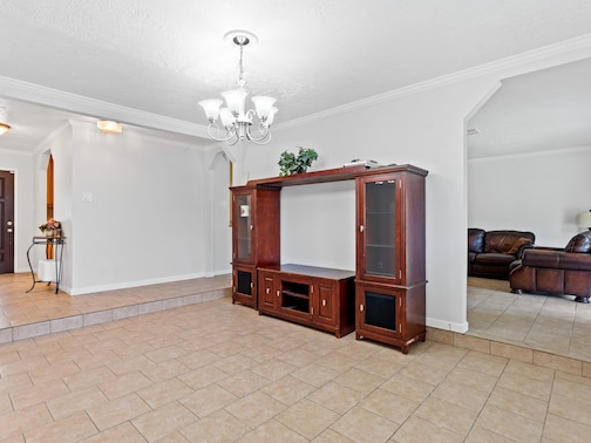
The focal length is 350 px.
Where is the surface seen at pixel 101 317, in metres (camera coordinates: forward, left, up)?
(4.01, 2.26, -1.11)

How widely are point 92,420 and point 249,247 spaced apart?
9.17ft

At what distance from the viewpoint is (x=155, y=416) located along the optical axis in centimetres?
213

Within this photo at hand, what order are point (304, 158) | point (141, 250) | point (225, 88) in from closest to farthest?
point (225, 88) < point (304, 158) < point (141, 250)

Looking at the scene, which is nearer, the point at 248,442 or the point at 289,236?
the point at 248,442

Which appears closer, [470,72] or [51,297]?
[470,72]

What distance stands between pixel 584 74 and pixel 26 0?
4.54 meters

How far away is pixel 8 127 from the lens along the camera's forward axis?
16.5ft

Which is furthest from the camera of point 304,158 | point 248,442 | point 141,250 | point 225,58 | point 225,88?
point 141,250

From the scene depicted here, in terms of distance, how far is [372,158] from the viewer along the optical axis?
3982 mm

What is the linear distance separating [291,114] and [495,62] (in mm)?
2274

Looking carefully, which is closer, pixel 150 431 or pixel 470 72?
pixel 150 431

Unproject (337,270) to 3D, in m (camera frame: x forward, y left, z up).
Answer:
(4.32, -0.51, -0.60)

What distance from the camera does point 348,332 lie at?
3693mm

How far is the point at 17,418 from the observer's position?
2.09 meters

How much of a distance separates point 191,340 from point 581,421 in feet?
10.0

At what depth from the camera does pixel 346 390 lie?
2491 mm

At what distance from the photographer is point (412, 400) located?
237 cm

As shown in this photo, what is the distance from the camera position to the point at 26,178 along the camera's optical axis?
689cm

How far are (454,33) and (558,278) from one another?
12.8 feet

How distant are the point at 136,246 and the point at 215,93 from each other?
299 centimetres

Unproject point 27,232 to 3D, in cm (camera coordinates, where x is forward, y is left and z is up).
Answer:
(691, 541, -22)

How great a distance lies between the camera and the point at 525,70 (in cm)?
300
